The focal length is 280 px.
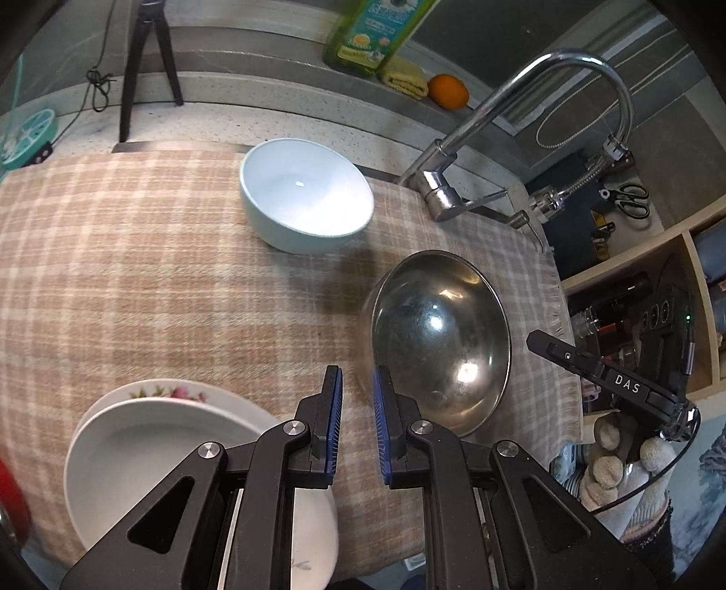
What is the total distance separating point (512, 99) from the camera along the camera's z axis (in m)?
0.20

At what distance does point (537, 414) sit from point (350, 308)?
337 mm

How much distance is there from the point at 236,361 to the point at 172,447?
0.08m

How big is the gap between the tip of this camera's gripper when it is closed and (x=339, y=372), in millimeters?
18

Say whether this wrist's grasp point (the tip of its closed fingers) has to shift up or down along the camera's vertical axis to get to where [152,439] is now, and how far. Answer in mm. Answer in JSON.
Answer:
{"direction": "down", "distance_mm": 49}

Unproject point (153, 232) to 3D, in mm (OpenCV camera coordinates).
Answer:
(-172, -58, 183)

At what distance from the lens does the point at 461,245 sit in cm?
34.6

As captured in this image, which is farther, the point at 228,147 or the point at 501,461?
the point at 228,147

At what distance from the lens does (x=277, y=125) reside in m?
0.32

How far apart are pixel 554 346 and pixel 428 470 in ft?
0.60

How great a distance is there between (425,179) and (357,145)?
135 millimetres

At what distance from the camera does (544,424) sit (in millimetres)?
340

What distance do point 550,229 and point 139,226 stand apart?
69.8 centimetres

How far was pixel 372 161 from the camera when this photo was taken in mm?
378

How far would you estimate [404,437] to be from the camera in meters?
0.07

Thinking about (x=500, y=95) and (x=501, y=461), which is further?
(x=500, y=95)

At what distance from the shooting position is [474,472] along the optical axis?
2.49 inches

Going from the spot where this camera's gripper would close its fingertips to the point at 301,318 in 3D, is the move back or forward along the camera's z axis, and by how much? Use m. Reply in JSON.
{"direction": "forward", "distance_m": 0.089}

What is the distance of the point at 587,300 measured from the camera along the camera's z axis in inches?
18.07

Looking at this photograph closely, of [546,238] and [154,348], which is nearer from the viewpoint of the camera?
[154,348]

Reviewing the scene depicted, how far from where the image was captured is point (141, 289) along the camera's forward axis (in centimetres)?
16.7

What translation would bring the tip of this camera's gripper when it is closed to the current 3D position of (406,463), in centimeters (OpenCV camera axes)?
(1.4, 1.1, -6.3)

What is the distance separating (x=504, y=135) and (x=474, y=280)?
521 mm

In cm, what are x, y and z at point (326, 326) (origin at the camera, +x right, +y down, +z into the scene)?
(-2.6, 2.1, 22.9)

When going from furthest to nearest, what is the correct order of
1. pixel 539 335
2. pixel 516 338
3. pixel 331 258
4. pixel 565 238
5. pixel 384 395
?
pixel 565 238 → pixel 516 338 → pixel 331 258 → pixel 539 335 → pixel 384 395

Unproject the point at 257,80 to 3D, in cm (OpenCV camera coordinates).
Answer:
(-13.7, -30.3, 27.4)

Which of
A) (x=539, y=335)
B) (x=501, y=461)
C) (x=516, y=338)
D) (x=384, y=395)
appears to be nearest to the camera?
(x=501, y=461)
